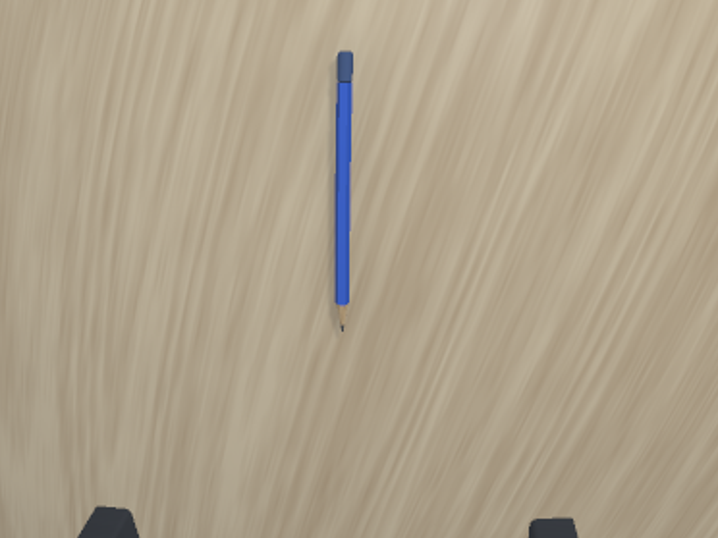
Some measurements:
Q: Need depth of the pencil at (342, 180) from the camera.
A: around 0.312 m
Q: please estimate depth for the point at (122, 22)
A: around 0.297 m
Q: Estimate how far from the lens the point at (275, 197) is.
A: around 0.325 m
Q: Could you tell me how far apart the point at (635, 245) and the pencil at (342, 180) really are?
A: around 0.146 m
